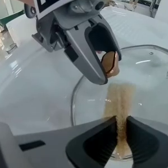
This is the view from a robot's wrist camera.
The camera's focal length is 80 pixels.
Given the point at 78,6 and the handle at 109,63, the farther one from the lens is the handle at 109,63.
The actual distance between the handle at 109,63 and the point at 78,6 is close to ten centimetres.
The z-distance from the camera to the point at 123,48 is twenty-seven centimetres.
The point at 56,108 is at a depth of twenty-nine centimetres.
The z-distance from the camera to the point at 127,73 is twenty-nine centimetres.
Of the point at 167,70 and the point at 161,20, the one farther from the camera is the point at 161,20.
